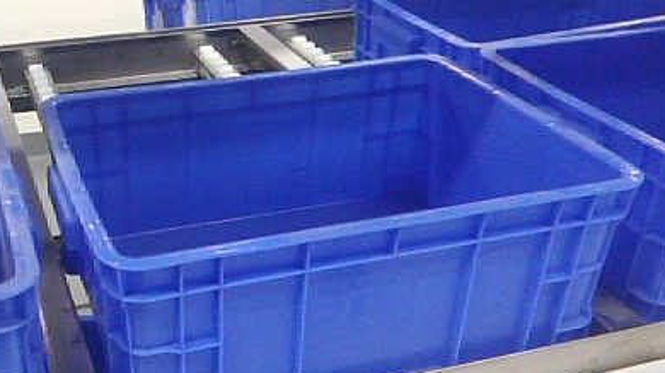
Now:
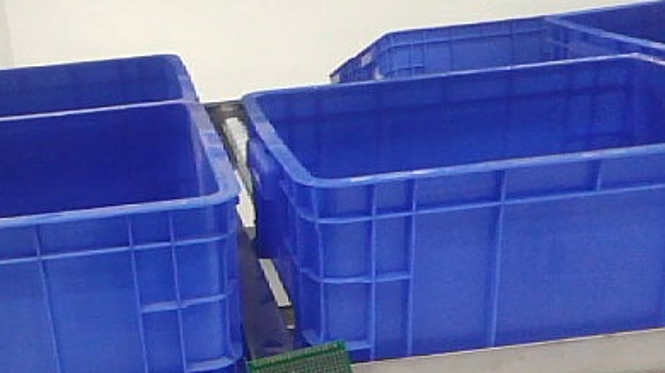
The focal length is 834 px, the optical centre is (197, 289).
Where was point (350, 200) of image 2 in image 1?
[157, 275]
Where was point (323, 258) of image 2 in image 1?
[130, 330]
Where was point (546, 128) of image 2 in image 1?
[349, 128]
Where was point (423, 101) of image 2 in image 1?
[231, 104]
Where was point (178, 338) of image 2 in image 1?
out of view
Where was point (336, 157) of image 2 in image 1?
[146, 161]
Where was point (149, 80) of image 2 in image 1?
out of view
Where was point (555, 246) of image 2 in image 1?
[356, 303]
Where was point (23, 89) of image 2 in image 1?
out of view
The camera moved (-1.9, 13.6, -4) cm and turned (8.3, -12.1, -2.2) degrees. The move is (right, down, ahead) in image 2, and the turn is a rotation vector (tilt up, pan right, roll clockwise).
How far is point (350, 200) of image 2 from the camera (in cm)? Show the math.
Same point in image 1: (157, 275)
Lens distortion: small
Without the rotation = (157, 275) rotated by (-8.3, 12.1, 2.2) degrees = (333, 399)
Disparity in y = 399 - 200 = 199 px
Pixels from centre = 399 - 289 = 110 px
Depth = (focal length · move down - pixels from centre · move ahead) / disparity = (834 · 13.6 - 110 · (-4)) / 199 = (11342.4 - (-440)) / 199 = 11782.4 / 199 = 59.2 cm
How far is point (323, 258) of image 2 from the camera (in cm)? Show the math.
Same point in image 1: (130, 330)
Lens distortion: small
Without the rotation = (130, 330) rotated by (-8.3, 12.1, 2.2) degrees = (304, 455)
Disparity in y = 455 - 258 = 197 px
Pixels from centre = 455 - 289 = 166 px
Depth = (focal length · move down - pixels from centre · move ahead) / disparity = (834 · 13.6 - 166 · (-4)) / 197 = (11342.4 - (-664)) / 197 = 12006.4 / 197 = 60.9 cm
